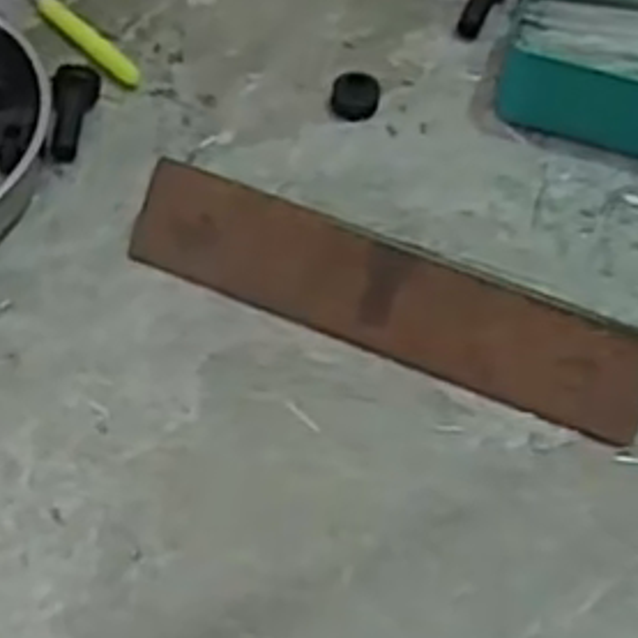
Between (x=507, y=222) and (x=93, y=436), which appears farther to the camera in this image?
(x=507, y=222)

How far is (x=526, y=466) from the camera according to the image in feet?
1.35

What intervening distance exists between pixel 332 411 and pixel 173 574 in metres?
0.08

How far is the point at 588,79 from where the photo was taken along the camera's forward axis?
503 millimetres

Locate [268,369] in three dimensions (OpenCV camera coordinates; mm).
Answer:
(-17, 17, 430)

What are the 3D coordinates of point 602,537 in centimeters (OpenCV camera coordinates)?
(8.6, 6.7, 39.8)

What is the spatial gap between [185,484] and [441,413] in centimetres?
8.7

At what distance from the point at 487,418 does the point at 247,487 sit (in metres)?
0.08

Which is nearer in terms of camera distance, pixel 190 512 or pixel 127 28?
pixel 190 512

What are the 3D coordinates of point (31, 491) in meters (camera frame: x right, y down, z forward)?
(-0.089, 0.053, 0.397)

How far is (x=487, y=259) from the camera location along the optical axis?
46.9cm

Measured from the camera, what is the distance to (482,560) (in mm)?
390

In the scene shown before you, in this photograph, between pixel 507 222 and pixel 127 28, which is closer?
pixel 507 222

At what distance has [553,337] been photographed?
0.42 metres

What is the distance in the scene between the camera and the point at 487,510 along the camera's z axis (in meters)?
0.40

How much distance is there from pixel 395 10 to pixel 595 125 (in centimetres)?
10.7

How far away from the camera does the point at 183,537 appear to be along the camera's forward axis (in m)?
0.39

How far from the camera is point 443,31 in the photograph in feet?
1.80

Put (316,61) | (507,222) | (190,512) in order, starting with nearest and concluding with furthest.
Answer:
1. (190,512)
2. (507,222)
3. (316,61)

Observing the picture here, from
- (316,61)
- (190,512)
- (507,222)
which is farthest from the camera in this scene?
(316,61)

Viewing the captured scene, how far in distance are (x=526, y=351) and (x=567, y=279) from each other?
52mm

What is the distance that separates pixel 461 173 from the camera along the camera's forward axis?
496 millimetres
